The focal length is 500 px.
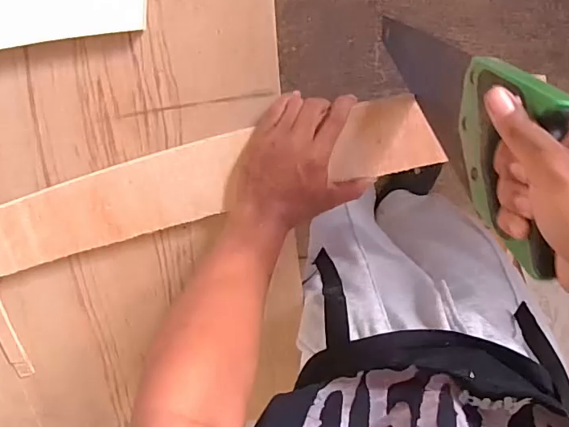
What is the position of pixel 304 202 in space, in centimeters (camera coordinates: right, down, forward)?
(1.9, -1.1, 49.1)

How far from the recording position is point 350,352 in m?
0.46

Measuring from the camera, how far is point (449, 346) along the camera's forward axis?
1.489ft

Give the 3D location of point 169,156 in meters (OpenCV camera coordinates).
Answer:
(-0.126, -0.062, 0.527)

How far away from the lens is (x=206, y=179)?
0.53m

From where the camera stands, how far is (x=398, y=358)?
17.51 inches

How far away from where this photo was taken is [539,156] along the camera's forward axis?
248 millimetres

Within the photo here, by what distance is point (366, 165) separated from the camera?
523 millimetres

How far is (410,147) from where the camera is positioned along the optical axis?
538mm

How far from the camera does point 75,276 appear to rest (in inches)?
23.08

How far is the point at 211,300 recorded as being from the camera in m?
0.38
